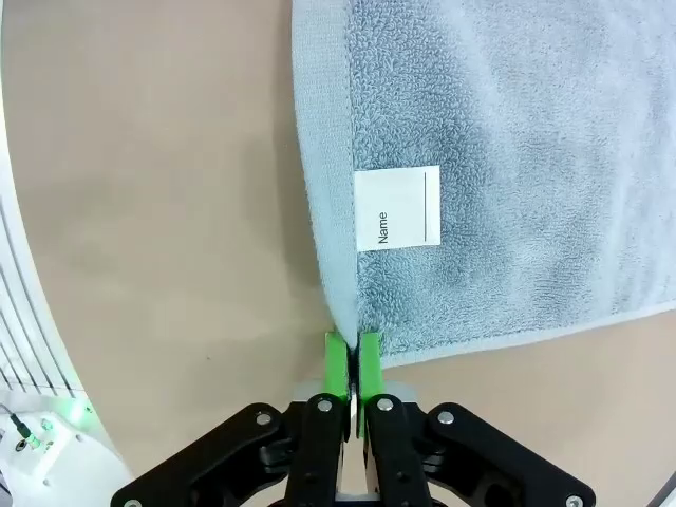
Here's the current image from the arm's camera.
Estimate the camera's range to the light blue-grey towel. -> 0.127m
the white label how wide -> 0.032m
